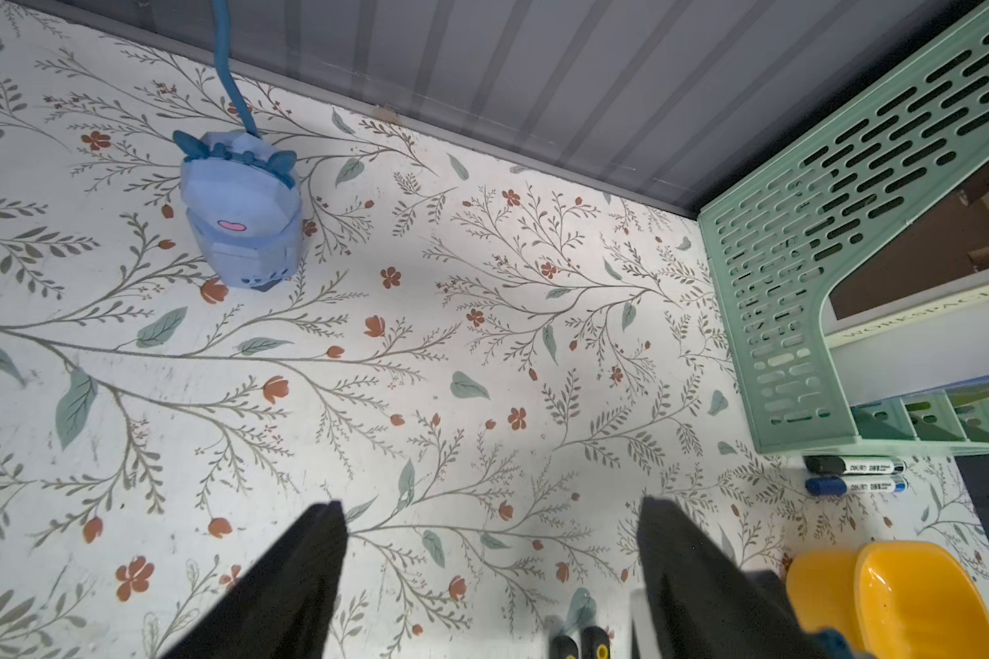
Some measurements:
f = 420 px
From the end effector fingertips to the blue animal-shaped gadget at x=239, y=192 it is 19 cm.
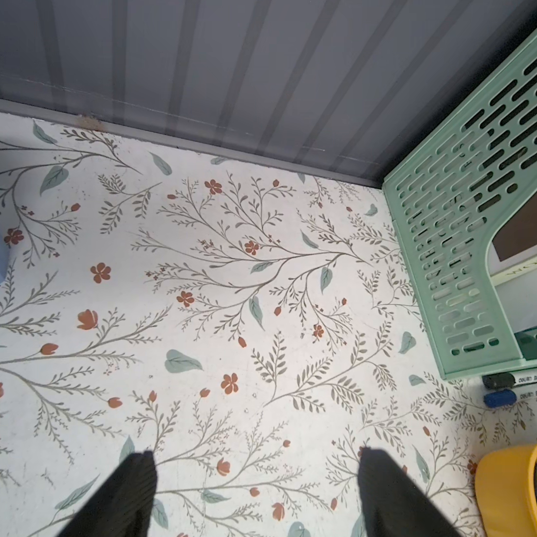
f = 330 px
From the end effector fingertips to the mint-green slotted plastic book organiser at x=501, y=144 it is 37 cm.
